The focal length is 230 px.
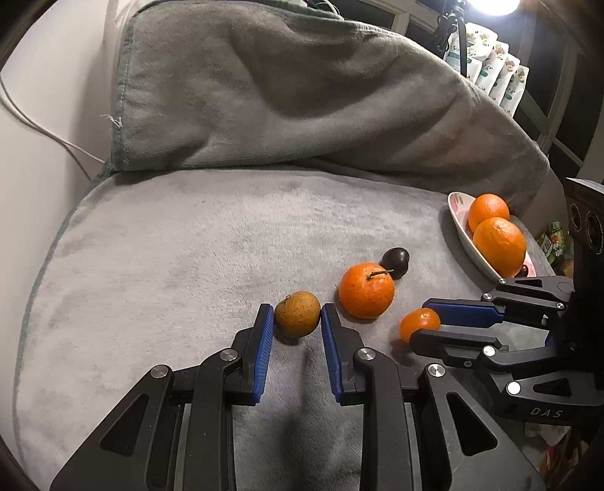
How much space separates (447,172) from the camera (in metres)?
0.293

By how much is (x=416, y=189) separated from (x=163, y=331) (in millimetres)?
341

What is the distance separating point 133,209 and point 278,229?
0.133m

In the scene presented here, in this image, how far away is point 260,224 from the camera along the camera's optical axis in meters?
0.185

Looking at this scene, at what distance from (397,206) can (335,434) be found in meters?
0.239

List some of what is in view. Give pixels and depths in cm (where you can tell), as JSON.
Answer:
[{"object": "soft grey fleece blanket", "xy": [211, 241], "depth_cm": 16.4}, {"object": "bright lamp", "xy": [490, 5]}, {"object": "brownish fruit", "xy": [296, 313], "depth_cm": 11.5}]

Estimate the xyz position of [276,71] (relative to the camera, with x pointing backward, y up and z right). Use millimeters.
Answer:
(-182, 180, -21)

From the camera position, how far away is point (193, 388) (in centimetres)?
6.4

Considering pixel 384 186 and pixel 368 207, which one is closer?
pixel 368 207

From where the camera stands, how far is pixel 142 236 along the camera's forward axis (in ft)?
0.499

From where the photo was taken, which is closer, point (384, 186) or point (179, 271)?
point (179, 271)

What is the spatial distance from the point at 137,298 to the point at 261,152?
18.0 centimetres

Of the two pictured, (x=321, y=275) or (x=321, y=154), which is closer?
(x=321, y=275)

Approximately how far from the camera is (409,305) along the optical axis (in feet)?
0.531

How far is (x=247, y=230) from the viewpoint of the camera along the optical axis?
0.179 metres

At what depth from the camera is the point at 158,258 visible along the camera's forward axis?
14.4cm

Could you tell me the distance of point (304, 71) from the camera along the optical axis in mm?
179

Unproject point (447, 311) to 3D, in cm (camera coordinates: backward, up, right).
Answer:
(-12.8, -4.0, 10.0)
